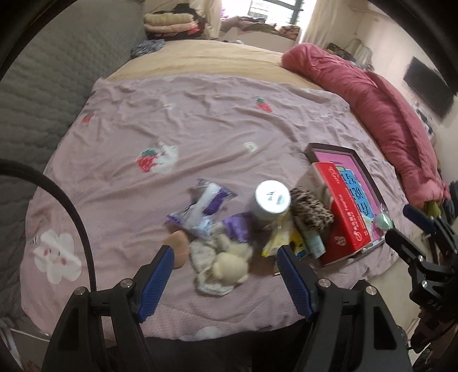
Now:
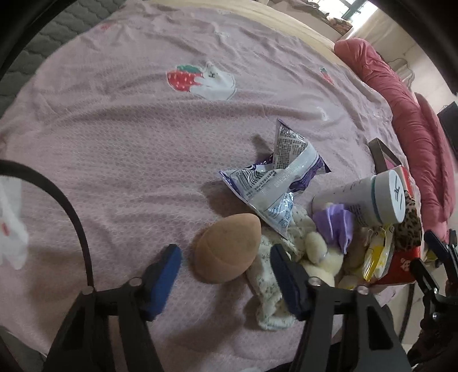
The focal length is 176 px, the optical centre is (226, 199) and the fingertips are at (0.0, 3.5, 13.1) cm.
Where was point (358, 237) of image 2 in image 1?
[267, 230]
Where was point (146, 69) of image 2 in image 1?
[124, 160]
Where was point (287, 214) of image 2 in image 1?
[206, 227]
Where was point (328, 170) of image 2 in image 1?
[235, 195]
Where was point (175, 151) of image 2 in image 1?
[148, 209]
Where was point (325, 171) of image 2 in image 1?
[232, 196]
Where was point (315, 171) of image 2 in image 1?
[221, 199]
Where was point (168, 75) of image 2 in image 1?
[137, 162]
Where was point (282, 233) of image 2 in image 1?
[206, 238]
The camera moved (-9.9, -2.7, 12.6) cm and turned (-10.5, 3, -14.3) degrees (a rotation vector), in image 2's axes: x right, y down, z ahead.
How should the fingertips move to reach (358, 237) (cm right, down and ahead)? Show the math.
In image 1: (267, 230)
Lens distortion: too large to triangulate
Depth by eye ≈ 15.4 cm
Right of the camera ≈ 14.9 cm
Down from the camera ≈ 4.4 cm
From the fingertips = (right, down, depth) - fingertips = (14.9, 4.4, 15.4) - (0.0, 3.5, 13.1) = (14.9, 0.9, 2.3) cm
Between the fingers? no
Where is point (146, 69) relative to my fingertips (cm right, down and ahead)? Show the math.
In image 1: (124, 160)
Lens distortion: too large to triangulate
Depth by eye ≈ 16.1 cm
Right of the camera ≈ -10.2 cm
Down from the camera ≈ -16.5 cm
From the fingertips = (right, down, depth) - fingertips = (-10.2, -16.5, 16.1) - (0.0, 3.5, 13.1) = (-10.2, -20.0, 3.0) cm
Between the fingers? no
